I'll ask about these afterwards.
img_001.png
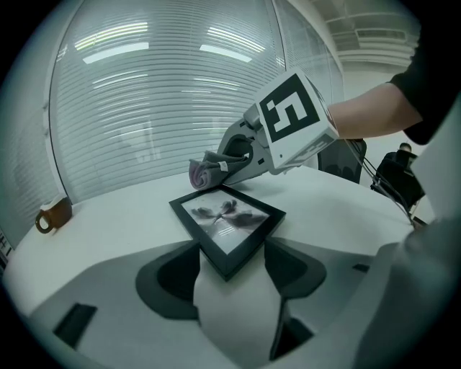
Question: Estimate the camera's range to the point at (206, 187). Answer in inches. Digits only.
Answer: 7.3

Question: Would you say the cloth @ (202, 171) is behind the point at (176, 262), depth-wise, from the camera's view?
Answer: yep

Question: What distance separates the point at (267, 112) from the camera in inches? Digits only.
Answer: 3.9

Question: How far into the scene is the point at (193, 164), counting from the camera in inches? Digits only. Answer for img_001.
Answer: 7.6

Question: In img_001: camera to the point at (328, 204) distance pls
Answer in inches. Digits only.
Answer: 6.8

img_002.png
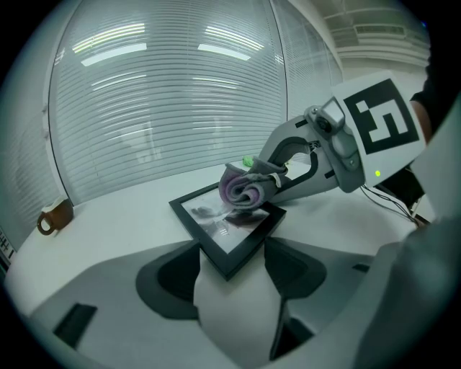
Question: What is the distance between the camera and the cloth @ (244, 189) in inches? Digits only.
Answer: 5.1

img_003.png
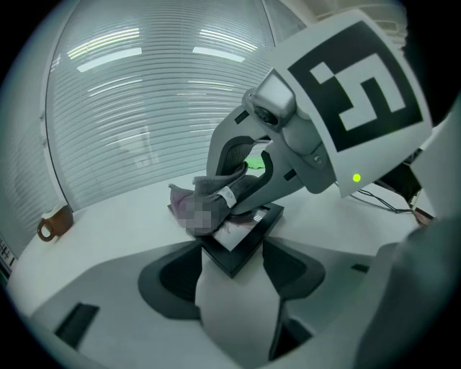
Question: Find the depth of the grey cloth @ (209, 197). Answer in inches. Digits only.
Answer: 4.6

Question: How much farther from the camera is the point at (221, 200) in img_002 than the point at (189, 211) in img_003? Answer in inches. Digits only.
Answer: 2.6

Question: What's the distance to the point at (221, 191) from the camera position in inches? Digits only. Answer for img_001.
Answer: 8.5

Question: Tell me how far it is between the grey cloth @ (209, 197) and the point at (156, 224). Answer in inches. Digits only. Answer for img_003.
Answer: 4.6

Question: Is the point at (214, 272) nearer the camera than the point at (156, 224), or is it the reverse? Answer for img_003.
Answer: point at (214, 272)

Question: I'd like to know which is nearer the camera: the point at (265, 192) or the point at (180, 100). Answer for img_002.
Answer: point at (265, 192)

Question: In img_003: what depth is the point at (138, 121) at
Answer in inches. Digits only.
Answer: 10.1

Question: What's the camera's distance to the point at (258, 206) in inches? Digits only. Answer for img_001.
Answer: 6.5

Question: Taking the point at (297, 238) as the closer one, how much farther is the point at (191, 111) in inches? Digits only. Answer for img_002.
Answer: 8.5

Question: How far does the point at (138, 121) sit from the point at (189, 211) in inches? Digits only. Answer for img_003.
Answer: 14.6

